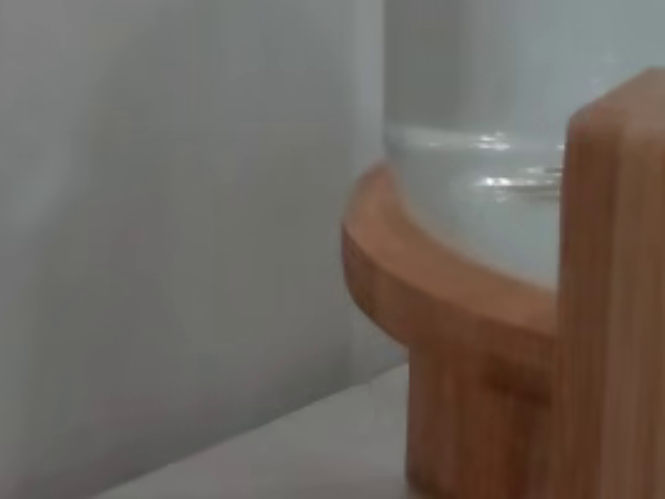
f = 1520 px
<question>Please determine whether the point at <455, 432> is closer to the camera than the point at <390, 86>. Yes or no?</question>
<answer>No</answer>
<question>Depth reading at the point at <144, 292>? Round it. Spell it out.</question>
<answer>Thirty-nine centimetres</answer>
<question>Guess how far the point at <397, 249> is from the lens. Round it. Spell it out.</question>
<answer>Twenty-six centimetres</answer>
